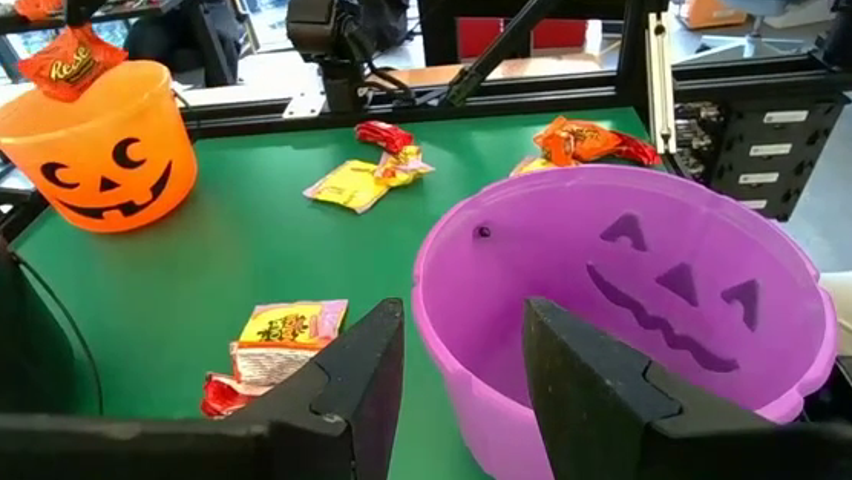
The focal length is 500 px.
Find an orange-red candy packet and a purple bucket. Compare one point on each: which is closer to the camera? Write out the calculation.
Orange-red candy packet: at (63, 69), depth ≈ 44.1 cm
Purple bucket: at (604, 238), depth ≈ 31.4 cm
Depths: 31.4 < 44.1
Closer to the camera: purple bucket
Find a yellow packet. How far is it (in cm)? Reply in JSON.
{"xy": [348, 187], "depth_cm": 53.6}
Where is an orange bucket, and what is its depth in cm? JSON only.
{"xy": [100, 147], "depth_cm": 45.7}
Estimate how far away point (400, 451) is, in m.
0.314
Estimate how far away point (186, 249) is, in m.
0.501
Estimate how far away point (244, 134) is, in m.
0.676
